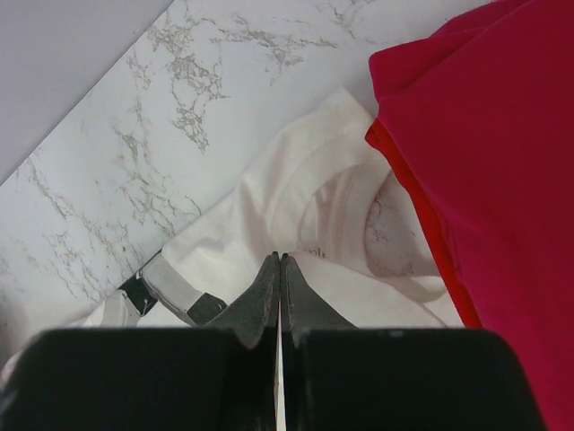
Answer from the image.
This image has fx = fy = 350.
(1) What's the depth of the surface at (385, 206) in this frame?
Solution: 0.254 m.
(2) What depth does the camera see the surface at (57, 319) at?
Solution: 0.448 m.
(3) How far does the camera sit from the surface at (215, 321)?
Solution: 0.083 m.
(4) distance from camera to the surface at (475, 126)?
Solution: 0.151 m.
